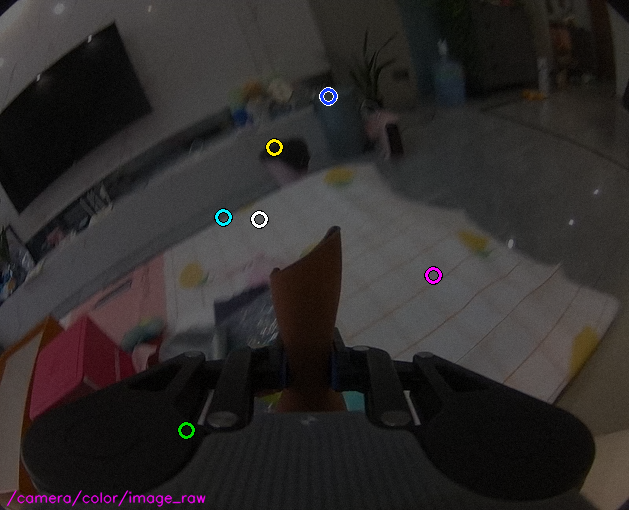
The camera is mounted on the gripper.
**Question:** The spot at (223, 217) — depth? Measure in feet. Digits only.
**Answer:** 5.0

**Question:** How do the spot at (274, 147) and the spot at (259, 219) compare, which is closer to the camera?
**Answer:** spot at (259, 219)

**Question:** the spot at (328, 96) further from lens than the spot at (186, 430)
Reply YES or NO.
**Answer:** YES

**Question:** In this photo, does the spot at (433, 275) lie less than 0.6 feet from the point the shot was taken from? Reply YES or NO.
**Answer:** NO

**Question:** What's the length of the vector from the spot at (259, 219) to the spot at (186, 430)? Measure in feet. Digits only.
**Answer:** 1.6

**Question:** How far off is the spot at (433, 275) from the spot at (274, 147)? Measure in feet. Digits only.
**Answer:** 4.2

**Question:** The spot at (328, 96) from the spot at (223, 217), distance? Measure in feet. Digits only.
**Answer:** 2.9

